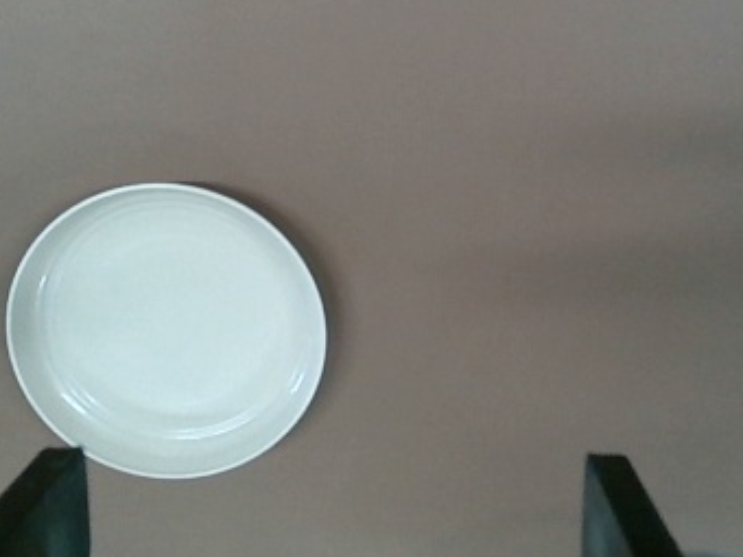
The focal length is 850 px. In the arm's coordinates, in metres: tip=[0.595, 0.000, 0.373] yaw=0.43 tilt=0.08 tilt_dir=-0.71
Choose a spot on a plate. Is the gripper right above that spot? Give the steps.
Plate: at (162, 315)
Where the gripper would land: (356, 149)
Gap right in the picture ~ -0.128 m
Gap up in the picture ~ -0.106 m
Picture right, in the arm's axes = (cos(yaw), sin(yaw)) = (cos(0.43), sin(0.43)) = (0.909, 0.417)
Picture up, in the arm's axes = (-sin(yaw), cos(yaw)) = (-0.417, 0.909)
Move = gap right * picture right + gap up * picture up = -0.128 * (0.909, 0.417) + (-0.106) * (-0.417, 0.909) = (-0.072, -0.150) m
Target = tip + move = (0.595, 0.000) + (-0.072, -0.150) = (0.523, -0.150) m
Length of the move = sqrt((-0.072)**2 + (-0.150)**2) = 0.166 m
Lined up (within 0.02 m)? 0.166 >= 0.02, so no
